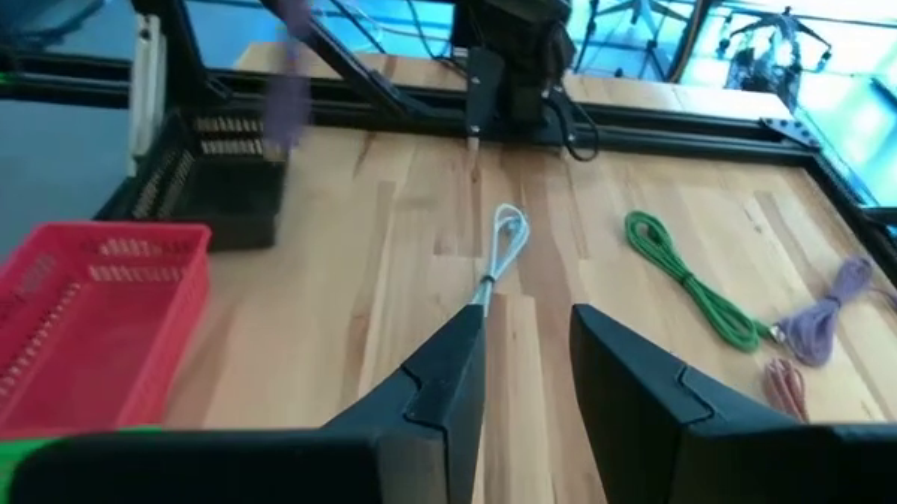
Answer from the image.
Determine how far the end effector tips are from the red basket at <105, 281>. 399 mm
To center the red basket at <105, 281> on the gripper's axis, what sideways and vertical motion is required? 304 mm to the left, then 103 mm down
